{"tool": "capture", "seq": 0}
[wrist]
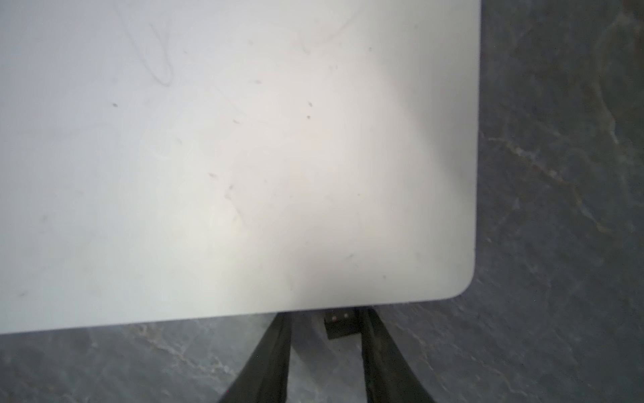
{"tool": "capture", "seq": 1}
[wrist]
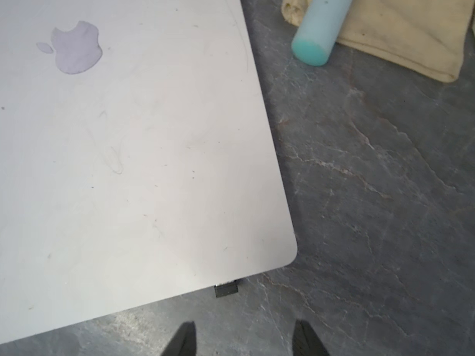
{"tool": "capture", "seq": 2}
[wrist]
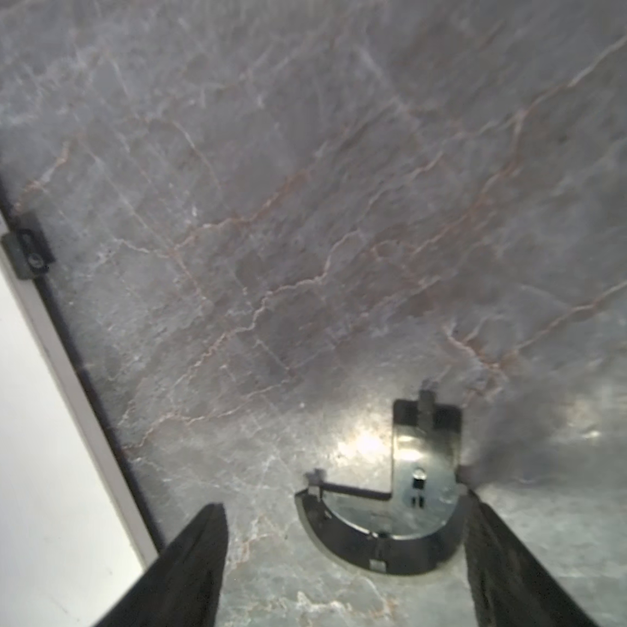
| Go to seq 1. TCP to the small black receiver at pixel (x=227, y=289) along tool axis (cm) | 6.0 |
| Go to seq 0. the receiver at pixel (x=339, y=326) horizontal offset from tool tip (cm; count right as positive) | +0.6 |
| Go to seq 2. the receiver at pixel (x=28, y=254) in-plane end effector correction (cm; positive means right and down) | [-10.3, -5.2] |
